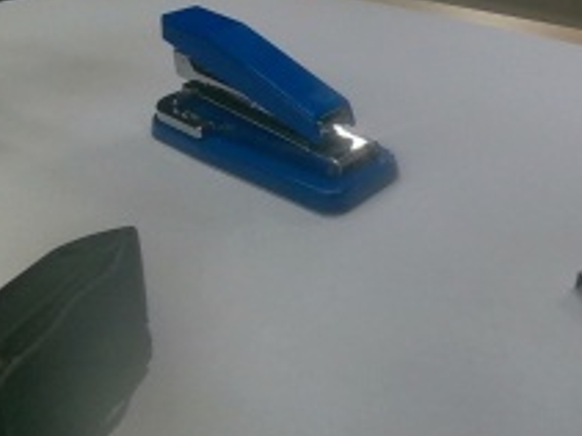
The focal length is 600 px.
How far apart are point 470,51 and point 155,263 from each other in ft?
0.895

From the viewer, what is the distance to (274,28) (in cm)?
46.2

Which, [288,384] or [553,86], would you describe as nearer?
[288,384]

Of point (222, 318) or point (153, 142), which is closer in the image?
point (222, 318)

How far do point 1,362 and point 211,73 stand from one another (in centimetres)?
25.3

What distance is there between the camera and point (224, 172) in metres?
0.289

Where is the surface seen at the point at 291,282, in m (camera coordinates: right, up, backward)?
(0.001, -0.024, -0.221)

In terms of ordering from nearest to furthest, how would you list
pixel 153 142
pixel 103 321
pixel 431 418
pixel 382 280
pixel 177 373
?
pixel 103 321, pixel 431 418, pixel 177 373, pixel 382 280, pixel 153 142

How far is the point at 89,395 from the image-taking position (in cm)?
7.9

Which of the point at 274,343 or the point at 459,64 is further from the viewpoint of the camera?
the point at 459,64

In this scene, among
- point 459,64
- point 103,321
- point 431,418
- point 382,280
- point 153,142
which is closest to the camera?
point 103,321

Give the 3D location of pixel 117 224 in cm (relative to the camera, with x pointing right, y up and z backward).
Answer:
(-7.1, -0.3, -26.2)

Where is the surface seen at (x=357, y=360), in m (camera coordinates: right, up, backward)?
(0.021, -0.045, -0.188)

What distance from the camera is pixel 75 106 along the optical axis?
368 millimetres

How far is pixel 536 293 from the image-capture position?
203 millimetres

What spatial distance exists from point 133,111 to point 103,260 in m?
0.285

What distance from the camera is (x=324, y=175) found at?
255 mm

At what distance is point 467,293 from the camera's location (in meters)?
0.206

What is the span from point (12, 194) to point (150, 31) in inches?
8.96

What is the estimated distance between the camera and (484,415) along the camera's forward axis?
0.166 meters

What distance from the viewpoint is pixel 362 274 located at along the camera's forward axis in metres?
0.220

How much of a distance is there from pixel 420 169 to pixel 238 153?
0.085 m

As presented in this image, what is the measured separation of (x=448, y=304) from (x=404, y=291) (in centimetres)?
1.7
